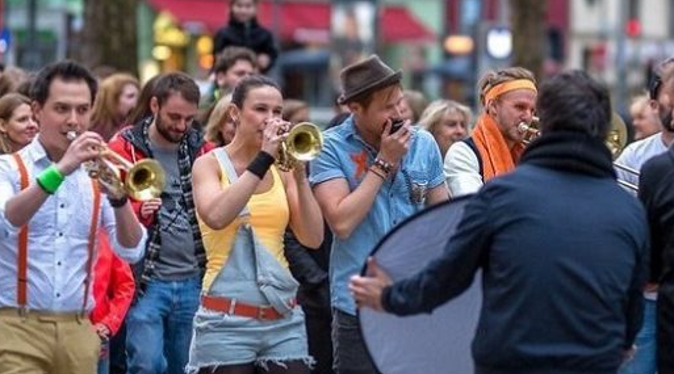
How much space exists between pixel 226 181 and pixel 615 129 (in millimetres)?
3833

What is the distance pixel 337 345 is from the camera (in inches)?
531

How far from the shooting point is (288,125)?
43.6 feet

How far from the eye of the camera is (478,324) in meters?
10.2

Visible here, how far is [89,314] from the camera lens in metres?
12.5

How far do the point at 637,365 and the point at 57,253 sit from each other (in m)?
2.56

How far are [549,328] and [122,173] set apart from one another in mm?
2736

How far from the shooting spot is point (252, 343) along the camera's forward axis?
1328cm

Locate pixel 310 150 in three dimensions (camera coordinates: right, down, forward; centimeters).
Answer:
(-11, -15, 1317)

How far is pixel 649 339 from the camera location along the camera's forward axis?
44.3ft

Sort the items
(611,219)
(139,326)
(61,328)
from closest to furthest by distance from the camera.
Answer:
(611,219)
(61,328)
(139,326)

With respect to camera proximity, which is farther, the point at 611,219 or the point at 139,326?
the point at 139,326

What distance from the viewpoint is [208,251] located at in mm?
13809

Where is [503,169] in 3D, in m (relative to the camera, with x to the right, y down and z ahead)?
(0.73, -0.07, 14.31)

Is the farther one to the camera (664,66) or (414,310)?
(664,66)

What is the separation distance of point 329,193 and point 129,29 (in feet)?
77.0

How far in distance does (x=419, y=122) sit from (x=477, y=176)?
18.9 feet

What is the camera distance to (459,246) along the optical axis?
1002 centimetres

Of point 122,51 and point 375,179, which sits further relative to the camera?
point 122,51

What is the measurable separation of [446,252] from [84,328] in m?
2.55

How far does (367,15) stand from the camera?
55.6 meters

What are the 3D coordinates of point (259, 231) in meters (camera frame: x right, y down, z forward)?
(-0.32, 0.19, 13.65)

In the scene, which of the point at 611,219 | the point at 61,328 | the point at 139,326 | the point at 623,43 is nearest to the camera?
the point at 611,219
